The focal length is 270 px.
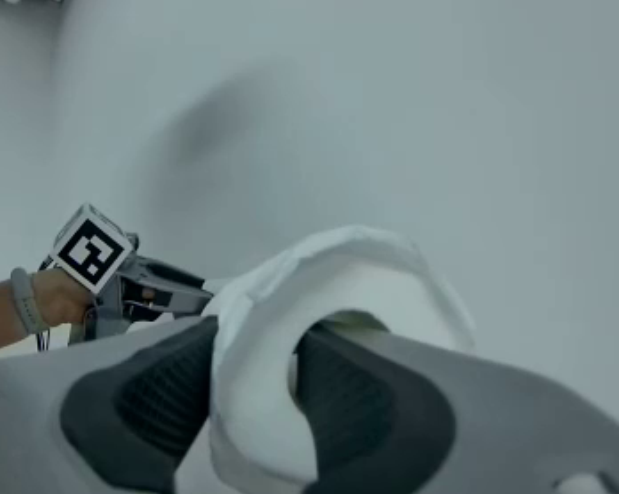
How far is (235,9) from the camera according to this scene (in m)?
0.322

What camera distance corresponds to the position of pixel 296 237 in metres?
0.346

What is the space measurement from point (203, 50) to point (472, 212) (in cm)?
47.3

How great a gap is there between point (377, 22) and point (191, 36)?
0.355 metres

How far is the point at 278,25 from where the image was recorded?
30.1cm

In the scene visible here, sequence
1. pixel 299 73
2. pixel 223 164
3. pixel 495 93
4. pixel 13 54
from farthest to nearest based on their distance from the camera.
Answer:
pixel 13 54, pixel 223 164, pixel 299 73, pixel 495 93

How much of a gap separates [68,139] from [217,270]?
89.7cm

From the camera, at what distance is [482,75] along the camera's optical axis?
0.226 metres

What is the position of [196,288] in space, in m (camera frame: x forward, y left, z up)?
(0.332, 0.143, -0.058)

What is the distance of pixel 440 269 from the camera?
282mm

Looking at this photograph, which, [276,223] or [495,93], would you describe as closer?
[495,93]

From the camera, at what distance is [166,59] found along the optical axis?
407 mm

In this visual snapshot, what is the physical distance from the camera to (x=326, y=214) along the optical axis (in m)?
0.325

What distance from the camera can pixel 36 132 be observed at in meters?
0.785

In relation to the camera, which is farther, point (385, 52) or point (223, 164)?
point (223, 164)

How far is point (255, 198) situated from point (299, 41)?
0.227m

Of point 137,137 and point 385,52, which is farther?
point 137,137

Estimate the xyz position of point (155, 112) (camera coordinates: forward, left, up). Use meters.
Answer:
(0.438, 0.308, 0.267)

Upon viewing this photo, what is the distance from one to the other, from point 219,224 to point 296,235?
0.135 meters

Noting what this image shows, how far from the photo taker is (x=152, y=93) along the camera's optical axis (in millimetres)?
438

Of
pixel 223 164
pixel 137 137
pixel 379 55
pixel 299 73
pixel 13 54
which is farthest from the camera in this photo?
pixel 13 54

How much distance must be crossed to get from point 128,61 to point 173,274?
0.581m

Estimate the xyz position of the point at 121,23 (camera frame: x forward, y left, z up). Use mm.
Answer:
(475, 520, 629)
